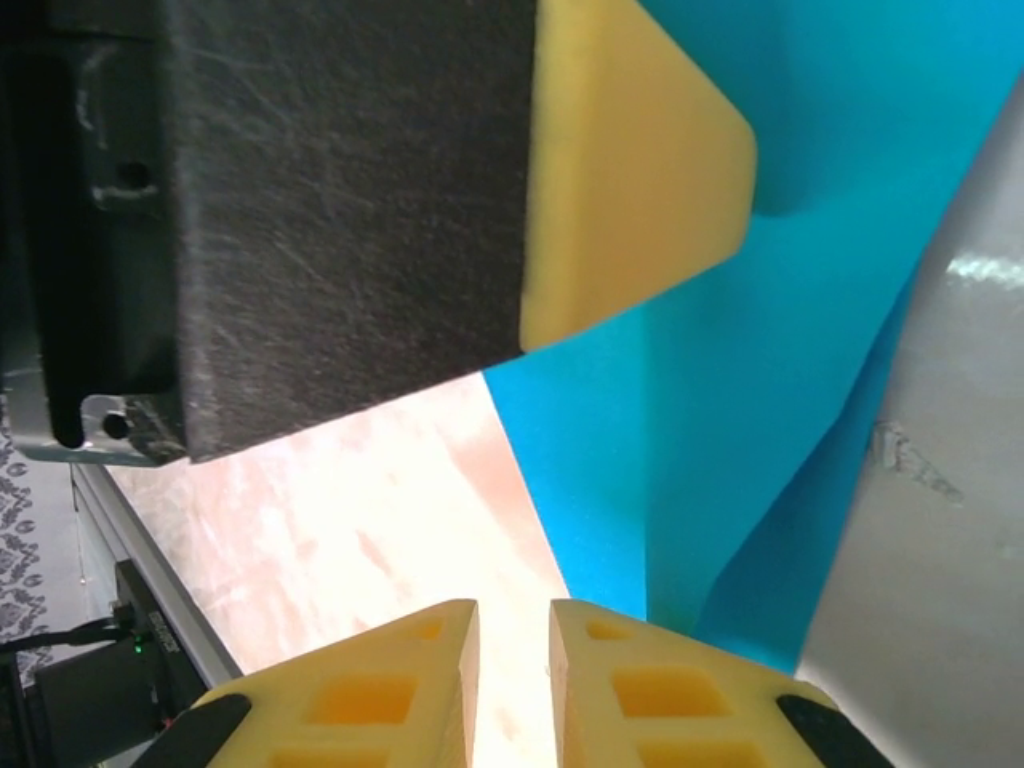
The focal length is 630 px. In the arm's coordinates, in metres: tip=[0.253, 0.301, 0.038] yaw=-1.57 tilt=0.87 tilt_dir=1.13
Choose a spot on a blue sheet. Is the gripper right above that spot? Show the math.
Blue sheet: pixel (688, 439)
Where the gripper would land: (635, 572)
Error right in the image ≈ 0.011 m
Error up in the image ≈ 0.027 m
Image right, in the arm's axes = (cos(yaw), sin(yaw)) = (cos(-1.57), sin(-1.57)) = (0.001, -1.000)
Image up, in the arm's axes = (-sin(yaw), cos(yaw)) = (1.000, 0.001)
Move = error right · image right + error up · image up = 0.011 · (0.001, -1.000) + 0.027 · (1.000, 0.001) = (0.027, -0.011) m
Goal = tip + move = (0.253, 0.301) + (0.027, -0.011) = (0.280, 0.290) m
Distance to move = √(0.027² + (-0.011)²) = 0.029 m
Lined up (within 0.02 m)? 0.029 ≥ 0.02, so no
